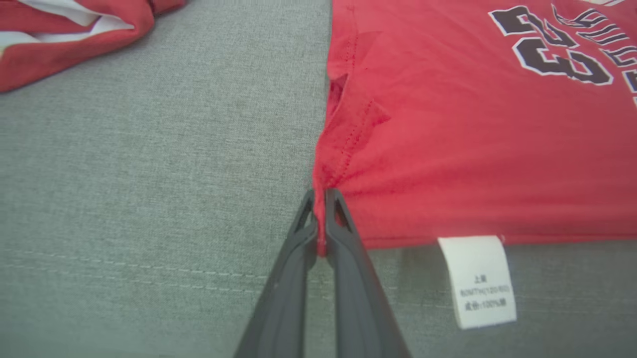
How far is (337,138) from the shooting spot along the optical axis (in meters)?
0.13

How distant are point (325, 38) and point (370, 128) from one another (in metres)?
0.09

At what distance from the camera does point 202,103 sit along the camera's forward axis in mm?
142

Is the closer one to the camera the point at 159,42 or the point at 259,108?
the point at 259,108

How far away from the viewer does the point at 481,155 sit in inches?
5.37

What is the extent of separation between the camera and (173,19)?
17.8cm

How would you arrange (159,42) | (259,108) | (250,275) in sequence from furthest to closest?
(159,42)
(259,108)
(250,275)

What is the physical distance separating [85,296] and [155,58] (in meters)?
0.15

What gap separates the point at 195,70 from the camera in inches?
6.00

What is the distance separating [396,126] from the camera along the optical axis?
14.2 centimetres

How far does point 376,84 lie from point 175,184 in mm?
135

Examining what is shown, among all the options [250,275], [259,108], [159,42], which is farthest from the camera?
[159,42]

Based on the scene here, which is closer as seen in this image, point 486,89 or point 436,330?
point 436,330

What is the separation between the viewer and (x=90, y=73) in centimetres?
14.8

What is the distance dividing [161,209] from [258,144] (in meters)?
0.06

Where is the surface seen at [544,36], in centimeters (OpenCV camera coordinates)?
(19.7, -13.5, 19.8)

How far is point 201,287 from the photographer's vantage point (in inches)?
4.40

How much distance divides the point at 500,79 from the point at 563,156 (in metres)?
0.07

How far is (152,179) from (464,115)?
0.19m

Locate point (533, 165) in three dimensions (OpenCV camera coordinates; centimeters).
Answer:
(12.6, -1.4, 13.7)

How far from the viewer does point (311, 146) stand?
0.442ft

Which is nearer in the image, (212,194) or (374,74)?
(212,194)

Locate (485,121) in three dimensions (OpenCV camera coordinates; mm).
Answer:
(104, -43, 148)
